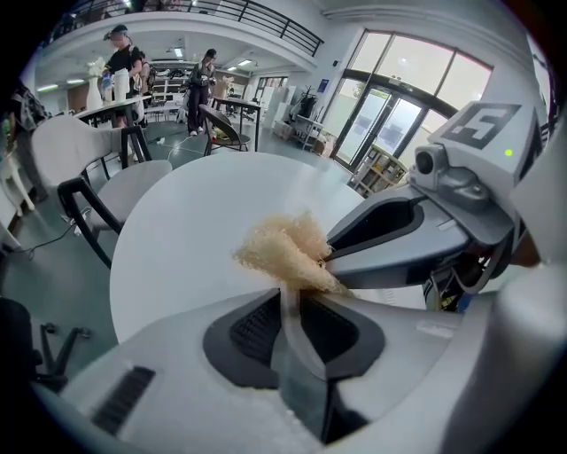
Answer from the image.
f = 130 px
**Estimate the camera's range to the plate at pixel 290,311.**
112 millimeters.

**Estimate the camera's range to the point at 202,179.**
165 millimeters.

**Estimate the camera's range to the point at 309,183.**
284 millimeters.

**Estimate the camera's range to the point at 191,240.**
109 millimeters.

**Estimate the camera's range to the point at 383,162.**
1722 millimeters.

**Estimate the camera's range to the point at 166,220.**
109 millimeters.

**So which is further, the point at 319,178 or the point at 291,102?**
The point at 291,102.

